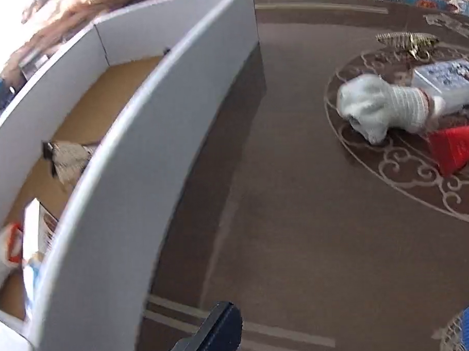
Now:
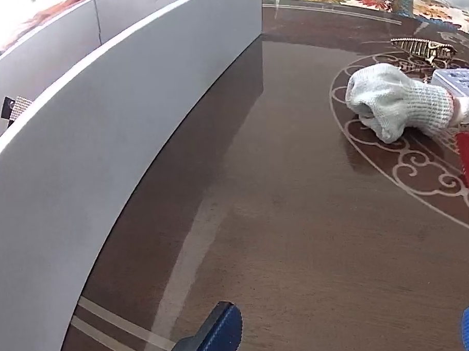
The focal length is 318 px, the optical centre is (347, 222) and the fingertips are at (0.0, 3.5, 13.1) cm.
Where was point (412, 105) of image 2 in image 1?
[392, 111]
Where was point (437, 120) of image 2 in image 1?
[414, 121]
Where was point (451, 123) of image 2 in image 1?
[428, 121]
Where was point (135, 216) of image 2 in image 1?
[180, 222]
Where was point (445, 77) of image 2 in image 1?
[424, 75]
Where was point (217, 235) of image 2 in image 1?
[244, 231]
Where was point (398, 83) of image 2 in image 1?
[379, 93]
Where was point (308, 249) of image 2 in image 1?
[314, 238]
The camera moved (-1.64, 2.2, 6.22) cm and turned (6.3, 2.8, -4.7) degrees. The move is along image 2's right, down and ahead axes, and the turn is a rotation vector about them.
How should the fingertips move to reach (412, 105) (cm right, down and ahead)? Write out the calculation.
In image 1: (392, 111)
Lens distortion: small
With the camera's turn undone = (392, 111) rotated by (-6.3, -2.8, 4.7) degrees = (382, 153)
Shift in y = 153 - 105 = 48 px
Pixels from centre = 153 - 222 = -69 px
Depth = (focal length * move down - pixels from centre * move ahead) / shift = (318 * 2.2 - (-69) * 6.22) / 48 = (699.6 - (-429.18)) / 48 = 1128.78 / 48 = 23.5 cm
Right of the camera: about 5.1 cm
Down from the camera: about -9.2 cm
Offset = (right, down, depth) - fingertips = (5.1, -9.2, 23.5) - (0.0, 3.5, 13.1) = (5.1, -12.7, 10.4) cm
Between the fingers? no
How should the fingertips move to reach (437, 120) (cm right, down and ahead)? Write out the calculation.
In image 1: (414, 121)
Lens distortion: small
With the camera's turn undone = (414, 121) rotated by (-6.3, -2.8, 4.7) degrees = (403, 164)
Shift in y = 164 - 120 = 44 px
Pixels from centre = 164 - 222 = -58 px
Depth = (focal length * move down - pixels from centre * move ahead) / shift = (318 * 2.2 - (-58) * 6.22) / 44 = (699.6 - (-360.76)) / 44 = 1060.36 / 44 = 24.1 cm
Right of the camera: about 7.2 cm
Down from the camera: about -8.3 cm
Offset = (right, down, depth) - fingertips = (7.2, -8.3, 24.1) - (0.0, 3.5, 13.1) = (7.2, -11.8, 11.0) cm
Between the fingers? no
